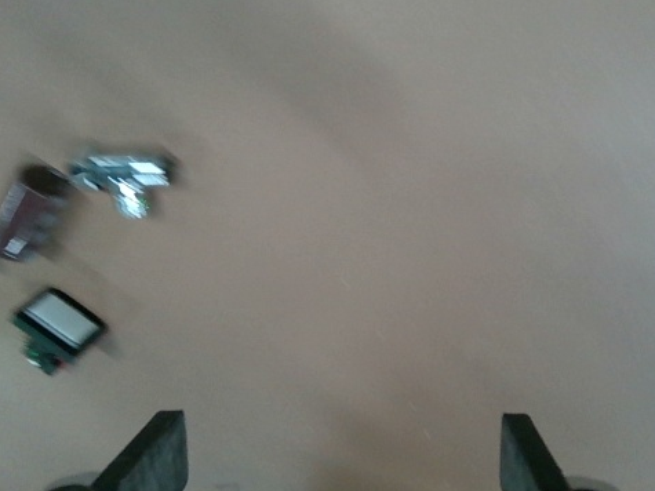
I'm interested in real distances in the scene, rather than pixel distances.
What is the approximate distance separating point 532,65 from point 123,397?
37.1 cm

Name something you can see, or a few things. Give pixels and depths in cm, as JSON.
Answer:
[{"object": "dark cylinder", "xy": [31, 213], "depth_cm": 34.6}]

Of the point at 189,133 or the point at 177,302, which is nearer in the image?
the point at 189,133

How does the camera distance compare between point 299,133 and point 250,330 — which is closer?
point 299,133

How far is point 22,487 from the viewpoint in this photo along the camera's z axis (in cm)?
49.6

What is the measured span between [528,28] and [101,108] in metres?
0.250

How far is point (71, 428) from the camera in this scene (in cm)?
45.2

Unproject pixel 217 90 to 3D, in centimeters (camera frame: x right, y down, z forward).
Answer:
(-6.3, -8.9, 31.2)

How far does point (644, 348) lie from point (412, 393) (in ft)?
0.492

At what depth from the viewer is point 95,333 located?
392mm

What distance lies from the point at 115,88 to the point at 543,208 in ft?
0.853

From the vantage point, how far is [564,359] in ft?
1.068

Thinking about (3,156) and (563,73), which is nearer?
(563,73)

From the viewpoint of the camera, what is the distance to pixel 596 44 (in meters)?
0.255

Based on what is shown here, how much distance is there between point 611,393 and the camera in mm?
327

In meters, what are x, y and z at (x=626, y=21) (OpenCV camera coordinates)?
(0.147, -0.110, 0.247)

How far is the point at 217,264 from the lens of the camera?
1.173 ft

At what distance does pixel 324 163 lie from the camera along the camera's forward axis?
313 millimetres
